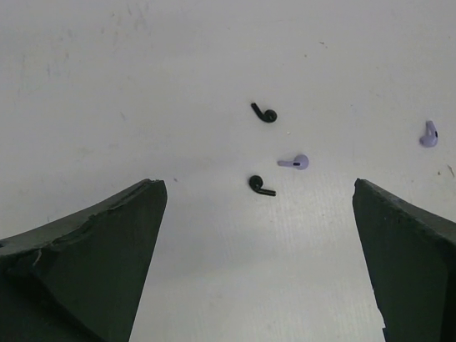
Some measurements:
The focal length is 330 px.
Question: Tell me the along-axis distance from the gripper's tips to the small black stemmed earbud at (x=269, y=116).
A. 31.7 cm B. 10.2 cm C. 17.9 cm D. 56.1 cm
Answer: C

